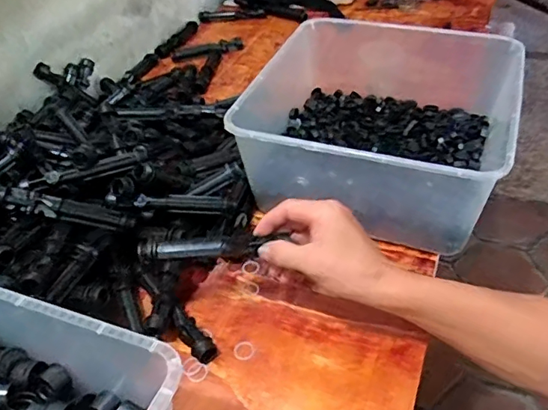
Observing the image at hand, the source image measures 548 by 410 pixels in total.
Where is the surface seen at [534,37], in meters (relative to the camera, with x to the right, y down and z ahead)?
(1.252, -0.807, 2.348)

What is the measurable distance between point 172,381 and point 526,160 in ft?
5.40

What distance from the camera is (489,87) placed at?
2.748ft

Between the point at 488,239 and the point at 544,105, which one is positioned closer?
the point at 488,239

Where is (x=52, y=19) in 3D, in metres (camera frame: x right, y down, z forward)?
(-0.329, -0.277, 0.728)

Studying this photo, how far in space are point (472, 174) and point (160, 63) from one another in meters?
0.69

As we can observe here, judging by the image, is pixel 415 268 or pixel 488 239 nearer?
pixel 415 268

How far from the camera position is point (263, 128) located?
2.459ft

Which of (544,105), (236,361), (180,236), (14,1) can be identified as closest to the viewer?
(236,361)

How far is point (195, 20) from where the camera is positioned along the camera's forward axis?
1.06 meters

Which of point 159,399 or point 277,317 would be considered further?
point 277,317

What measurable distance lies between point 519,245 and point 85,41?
49.15 inches

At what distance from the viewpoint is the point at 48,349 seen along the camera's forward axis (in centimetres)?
40.5

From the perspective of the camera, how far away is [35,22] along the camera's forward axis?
2.299 feet

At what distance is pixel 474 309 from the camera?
1.384 feet

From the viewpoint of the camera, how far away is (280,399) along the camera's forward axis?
44.8 centimetres

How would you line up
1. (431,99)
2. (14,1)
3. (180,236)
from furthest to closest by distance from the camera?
1. (431,99)
2. (14,1)
3. (180,236)

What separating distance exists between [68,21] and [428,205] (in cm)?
61.0

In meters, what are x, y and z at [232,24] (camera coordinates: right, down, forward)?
(-0.091, -0.394, 1.066)

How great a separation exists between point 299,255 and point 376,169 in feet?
0.42

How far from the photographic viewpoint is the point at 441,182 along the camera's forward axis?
1.553 feet

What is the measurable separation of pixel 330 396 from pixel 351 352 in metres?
0.05

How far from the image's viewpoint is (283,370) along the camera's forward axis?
1.541ft
